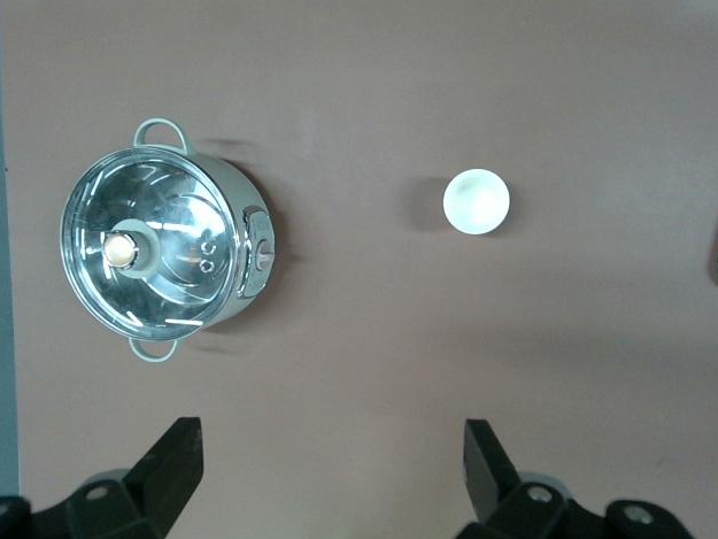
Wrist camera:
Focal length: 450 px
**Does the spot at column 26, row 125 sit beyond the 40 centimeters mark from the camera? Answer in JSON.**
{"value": true}

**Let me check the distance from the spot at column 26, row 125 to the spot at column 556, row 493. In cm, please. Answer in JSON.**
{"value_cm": 86.7}

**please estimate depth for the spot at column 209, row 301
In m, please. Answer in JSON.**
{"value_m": 0.596}

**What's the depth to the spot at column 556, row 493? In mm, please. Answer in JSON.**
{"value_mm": 106}

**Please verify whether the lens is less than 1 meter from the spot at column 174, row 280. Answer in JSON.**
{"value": true}

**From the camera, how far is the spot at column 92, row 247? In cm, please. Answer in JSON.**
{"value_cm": 56.9}

